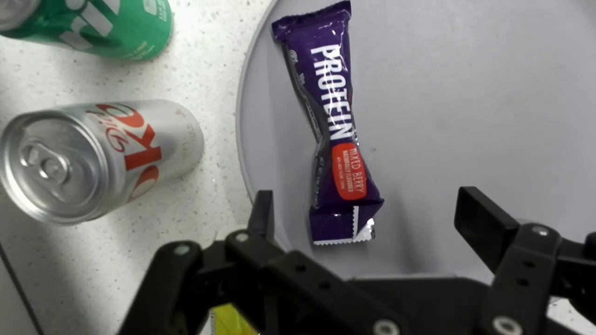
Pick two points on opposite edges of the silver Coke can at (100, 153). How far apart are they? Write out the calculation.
Real span ≈ 5.2 cm
Edges: (91, 103), (111, 211)
Apparent span = √((111 − 91)² + (211 − 103)²) = 110 px
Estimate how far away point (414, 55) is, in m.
0.215
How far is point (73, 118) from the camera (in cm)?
14.6
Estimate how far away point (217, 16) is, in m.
0.231
